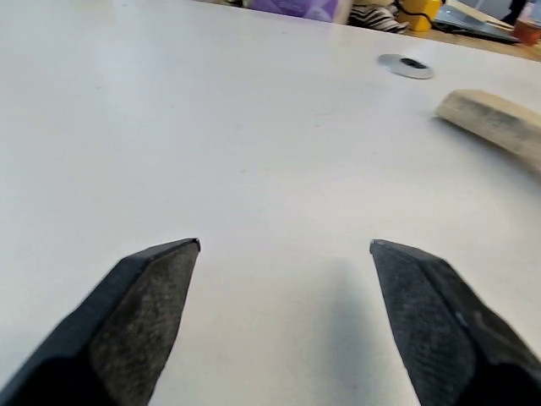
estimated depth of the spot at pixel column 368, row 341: 9.4 cm
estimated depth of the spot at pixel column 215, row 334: 8.9 cm
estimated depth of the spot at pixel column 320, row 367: 8.7 cm
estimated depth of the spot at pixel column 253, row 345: 8.8 cm
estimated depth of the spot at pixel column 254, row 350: 8.7 cm
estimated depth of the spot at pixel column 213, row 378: 8.0 cm
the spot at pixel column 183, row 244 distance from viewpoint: 8.3 cm
